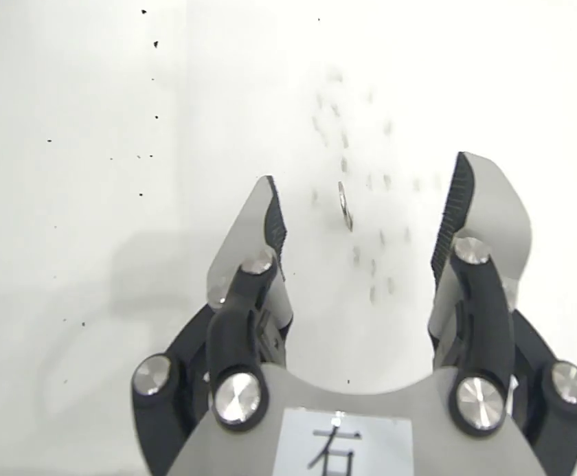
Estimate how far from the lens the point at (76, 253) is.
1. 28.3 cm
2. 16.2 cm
2.
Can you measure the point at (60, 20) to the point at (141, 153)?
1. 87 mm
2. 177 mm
1.
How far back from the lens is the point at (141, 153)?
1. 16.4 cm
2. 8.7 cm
1.
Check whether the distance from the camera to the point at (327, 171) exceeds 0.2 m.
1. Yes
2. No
2.
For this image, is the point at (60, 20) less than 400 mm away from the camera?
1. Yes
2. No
1.
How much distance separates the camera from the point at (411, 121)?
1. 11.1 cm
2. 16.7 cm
2.
